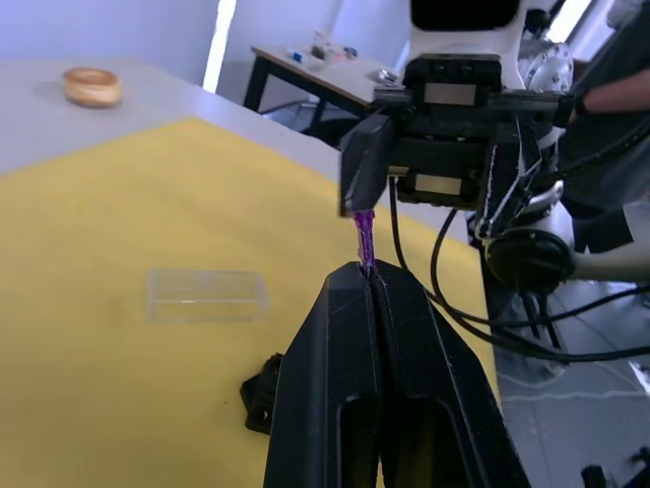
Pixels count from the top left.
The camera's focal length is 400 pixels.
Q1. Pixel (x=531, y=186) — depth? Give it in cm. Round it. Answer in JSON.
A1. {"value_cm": 14}

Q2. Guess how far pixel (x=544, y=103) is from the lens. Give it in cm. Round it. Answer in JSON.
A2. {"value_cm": 14}

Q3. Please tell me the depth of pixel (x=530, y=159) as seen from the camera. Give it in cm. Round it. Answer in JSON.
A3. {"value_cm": 13}

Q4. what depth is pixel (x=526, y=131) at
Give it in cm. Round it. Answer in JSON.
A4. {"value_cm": 14}

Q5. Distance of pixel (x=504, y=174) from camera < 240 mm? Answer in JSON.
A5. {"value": true}

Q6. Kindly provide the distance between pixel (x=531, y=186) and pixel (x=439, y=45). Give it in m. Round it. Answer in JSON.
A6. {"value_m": 0.07}

